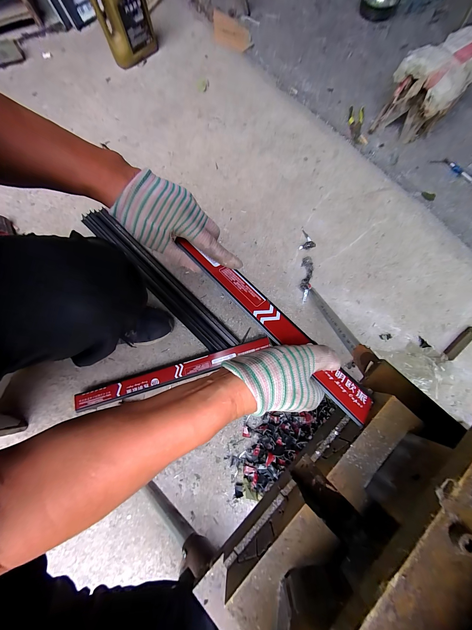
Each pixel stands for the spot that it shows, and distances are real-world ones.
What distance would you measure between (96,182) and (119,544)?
749mm

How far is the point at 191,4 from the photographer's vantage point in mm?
1152

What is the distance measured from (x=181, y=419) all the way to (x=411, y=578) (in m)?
0.19

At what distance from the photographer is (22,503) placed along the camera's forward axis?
6.51 inches

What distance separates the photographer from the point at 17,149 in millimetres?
223

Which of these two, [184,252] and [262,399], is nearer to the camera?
[262,399]

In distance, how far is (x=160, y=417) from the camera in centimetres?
19.8

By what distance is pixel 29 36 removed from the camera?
1.03m

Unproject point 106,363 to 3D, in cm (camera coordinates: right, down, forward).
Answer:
(-37.5, 13.9, 60.9)

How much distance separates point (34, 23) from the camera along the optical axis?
3.369 ft

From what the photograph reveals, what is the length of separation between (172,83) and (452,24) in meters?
1.41

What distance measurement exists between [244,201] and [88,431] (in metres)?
0.75

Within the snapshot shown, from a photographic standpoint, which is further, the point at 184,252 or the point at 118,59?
the point at 118,59

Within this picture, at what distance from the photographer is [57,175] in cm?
23.5

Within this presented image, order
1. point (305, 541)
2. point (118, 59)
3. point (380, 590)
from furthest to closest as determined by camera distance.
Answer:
point (118, 59)
point (305, 541)
point (380, 590)

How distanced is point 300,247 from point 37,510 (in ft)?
2.42

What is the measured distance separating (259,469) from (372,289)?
60.4cm

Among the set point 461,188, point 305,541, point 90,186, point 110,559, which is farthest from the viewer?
point 461,188

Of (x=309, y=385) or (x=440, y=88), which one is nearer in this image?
(x=309, y=385)

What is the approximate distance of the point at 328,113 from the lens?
907mm

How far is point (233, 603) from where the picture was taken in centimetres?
18.6

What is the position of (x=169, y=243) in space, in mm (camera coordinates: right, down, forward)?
(-84, -90, 269)

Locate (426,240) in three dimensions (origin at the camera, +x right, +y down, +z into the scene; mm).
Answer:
(618, -240, 683)
